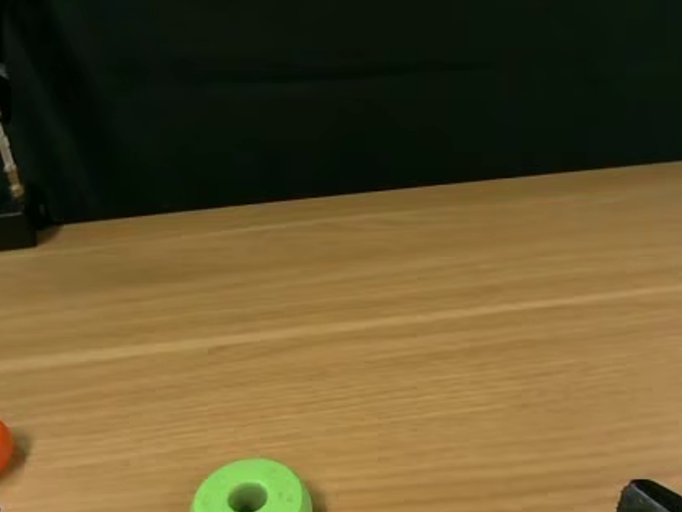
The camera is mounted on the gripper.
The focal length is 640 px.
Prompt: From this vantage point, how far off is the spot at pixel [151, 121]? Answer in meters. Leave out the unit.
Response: 0.698

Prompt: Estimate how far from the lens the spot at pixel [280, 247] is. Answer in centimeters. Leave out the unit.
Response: 53.2

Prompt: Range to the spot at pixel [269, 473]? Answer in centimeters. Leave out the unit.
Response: 28.1

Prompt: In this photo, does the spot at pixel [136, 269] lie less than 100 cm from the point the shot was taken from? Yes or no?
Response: Yes.

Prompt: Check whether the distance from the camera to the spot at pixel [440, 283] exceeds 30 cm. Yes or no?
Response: Yes.

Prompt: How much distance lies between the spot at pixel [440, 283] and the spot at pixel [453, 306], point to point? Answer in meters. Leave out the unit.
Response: 0.033

